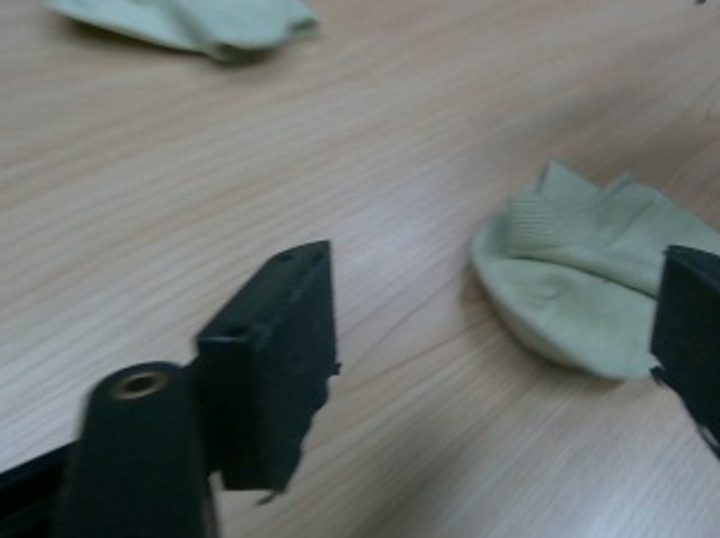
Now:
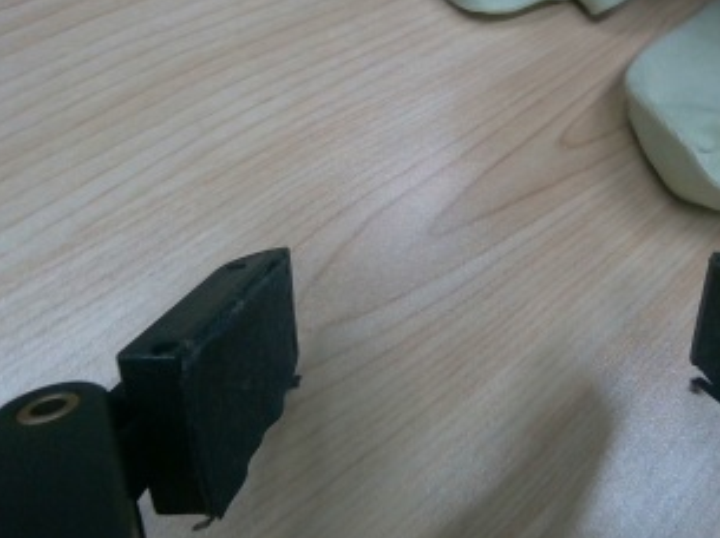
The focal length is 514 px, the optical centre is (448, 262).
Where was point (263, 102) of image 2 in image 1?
[199, 265]
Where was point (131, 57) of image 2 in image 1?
[82, 224]
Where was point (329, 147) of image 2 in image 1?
hidden
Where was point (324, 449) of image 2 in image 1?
out of view
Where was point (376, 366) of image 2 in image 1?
[279, 521]
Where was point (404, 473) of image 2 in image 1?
out of view
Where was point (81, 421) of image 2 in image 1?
on the gripper
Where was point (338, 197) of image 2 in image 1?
hidden
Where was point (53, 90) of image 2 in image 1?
[7, 258]
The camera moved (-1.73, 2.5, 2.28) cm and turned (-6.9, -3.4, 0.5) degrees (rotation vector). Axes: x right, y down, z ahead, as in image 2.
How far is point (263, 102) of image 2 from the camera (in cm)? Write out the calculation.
Match in image 1: (199, 265)
Lens distortion: small
Corrected for the turn = (199, 265) rotated by (6.9, 3.4, -0.5) degrees = (234, 206)
Shift in y = 206 - 102 = 104 px
Pixels from centre = 206 - 262 = -56 px
Depth = (focal length * move down - pixels from centre * move ahead) / shift = (514 * 2.5 - (-56) * 2.28) / 104 = (1285 - (-127.68)) / 104 = 1412.68 / 104 = 13.6 cm
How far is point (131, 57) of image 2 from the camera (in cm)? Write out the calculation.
Match in image 1: (82, 224)
Lens distortion: small
Corrected for the turn = (82, 224) rotated by (6.9, 3.4, -0.5) degrees = (120, 167)
Shift in y = 167 - 57 = 110 px
Pixels from centre = 167 - 262 = -95 px
Depth = (focal length * move down - pixels from centre * move ahead) / shift = (514 * 2.5 - (-95) * 2.28) / 110 = (1285 - (-216.6)) / 110 = 1501.6 / 110 = 13.7 cm
